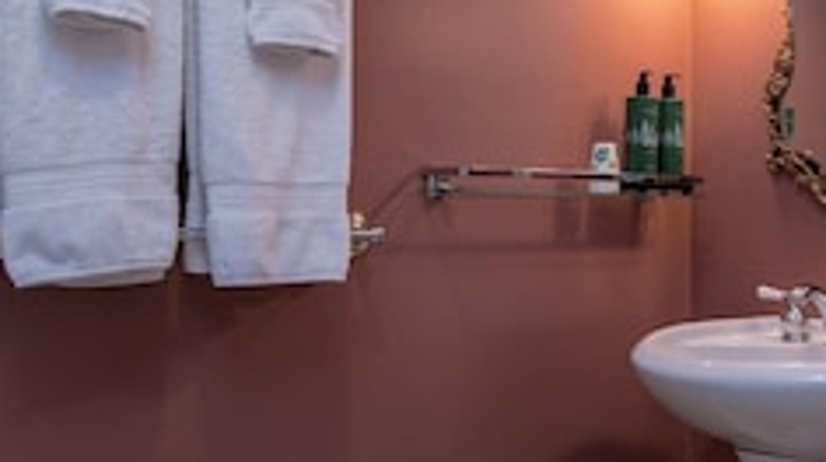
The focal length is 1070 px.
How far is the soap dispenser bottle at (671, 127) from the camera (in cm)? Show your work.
Edges: (671, 73), (671, 180)
Actual size ~ 20.9 cm
Apparent size = 180 - 73 = 107 px
Depth = focal length * actual size / apparent size = 1070 * 20.9 / 107 = 209.0 cm
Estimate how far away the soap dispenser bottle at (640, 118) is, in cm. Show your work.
Edges: (641, 71), (640, 179)
Actual size ~ 20.7 cm
Apparent size = sqrt((641 - 640)**2 + (179 - 71)**2) = 108 px
Depth = focal length * actual size / apparent size = 1070 * 20.7 / 108 = 205.1 cm
